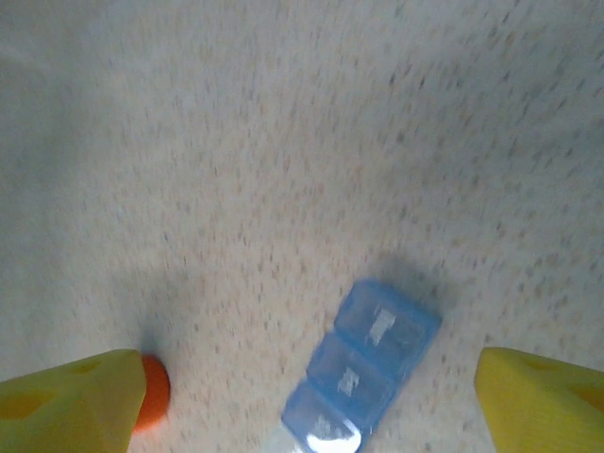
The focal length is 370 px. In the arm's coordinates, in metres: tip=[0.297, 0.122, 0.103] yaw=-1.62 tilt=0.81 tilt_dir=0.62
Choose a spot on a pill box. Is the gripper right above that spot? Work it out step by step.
Pill box: pixel (363, 363)
Going straight down, the gripper lands at: (405, 334)
Offset right in the image: about -0.018 m
Offset up in the image: about -0.013 m
Image right, in the arm's axes = (cos(yaw), sin(yaw)) = (cos(-1.62), sin(-1.62)) = (-0.049, -0.999)
Image up, in the arm's axes = (-sin(yaw), cos(yaw)) = (0.999, -0.049)
Move = offset right * image right + offset up * image up = -0.018 * (-0.049, -0.999) + (-0.013) * (0.999, -0.049) = (-0.012, 0.019) m
Target = tip + move = (0.297, 0.122) + (-0.012, 0.019) = (0.285, 0.141) m
Distance to move = sqrt((-0.012)^2 + 0.019^2) = 0.022 m
Lined up (within 0.02 m)? 0.022 >= 0.02, so no
